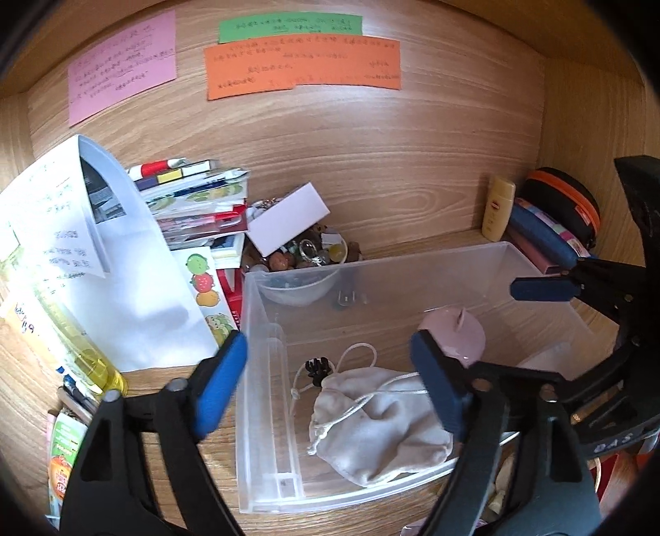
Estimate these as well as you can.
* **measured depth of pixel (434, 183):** 31.7 cm
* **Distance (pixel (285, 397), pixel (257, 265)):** 11.6 cm
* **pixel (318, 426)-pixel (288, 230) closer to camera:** Pixel (318, 426)
